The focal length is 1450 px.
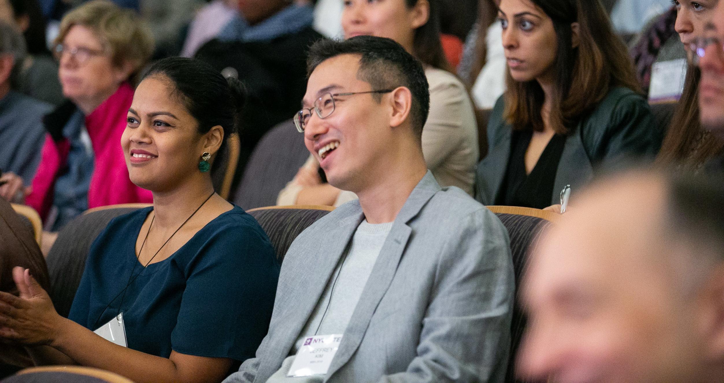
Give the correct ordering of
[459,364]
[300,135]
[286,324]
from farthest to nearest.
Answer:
[300,135]
[286,324]
[459,364]

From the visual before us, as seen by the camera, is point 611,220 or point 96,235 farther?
point 96,235

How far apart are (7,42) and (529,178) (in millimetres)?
3361

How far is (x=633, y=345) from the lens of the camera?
55.4 inches

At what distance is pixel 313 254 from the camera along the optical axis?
3.45 m

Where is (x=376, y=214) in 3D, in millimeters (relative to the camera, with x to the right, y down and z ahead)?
(33, 52, 3334)

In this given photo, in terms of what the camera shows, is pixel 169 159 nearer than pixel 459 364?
No

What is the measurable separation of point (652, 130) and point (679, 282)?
311 centimetres

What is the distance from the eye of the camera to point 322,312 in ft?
10.6

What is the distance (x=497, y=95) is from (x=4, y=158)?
2391 mm

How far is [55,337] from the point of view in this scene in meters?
3.30

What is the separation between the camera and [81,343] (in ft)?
10.9

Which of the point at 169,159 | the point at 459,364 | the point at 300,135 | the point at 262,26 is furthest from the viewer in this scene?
the point at 262,26

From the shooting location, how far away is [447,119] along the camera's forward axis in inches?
197

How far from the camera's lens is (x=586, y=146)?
4.49m

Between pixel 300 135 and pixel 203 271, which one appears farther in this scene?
pixel 300 135

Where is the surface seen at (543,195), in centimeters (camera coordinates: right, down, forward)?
(56, 1, 451)

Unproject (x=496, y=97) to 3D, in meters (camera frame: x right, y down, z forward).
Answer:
(0.66, -0.47, 7.19)

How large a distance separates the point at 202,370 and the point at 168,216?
747 mm

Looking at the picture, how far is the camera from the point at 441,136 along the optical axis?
493cm

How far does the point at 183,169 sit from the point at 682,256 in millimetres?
2663

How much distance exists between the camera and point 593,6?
464cm

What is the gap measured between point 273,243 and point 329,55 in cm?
82
